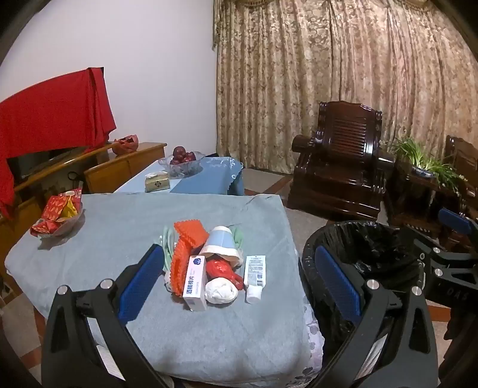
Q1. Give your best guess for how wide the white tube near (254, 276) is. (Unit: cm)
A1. About 4.8 cm.

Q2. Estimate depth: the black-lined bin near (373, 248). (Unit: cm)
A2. Close to 44.8 cm.

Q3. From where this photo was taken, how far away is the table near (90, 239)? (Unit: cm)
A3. Somewhere near 46.7 cm.

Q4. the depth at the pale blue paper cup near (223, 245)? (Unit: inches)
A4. About 14.8 in.

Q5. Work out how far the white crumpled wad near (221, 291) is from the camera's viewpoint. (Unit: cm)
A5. I'd say 29.6 cm.

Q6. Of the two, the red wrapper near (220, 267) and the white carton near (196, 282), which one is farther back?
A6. The red wrapper sits farther back.

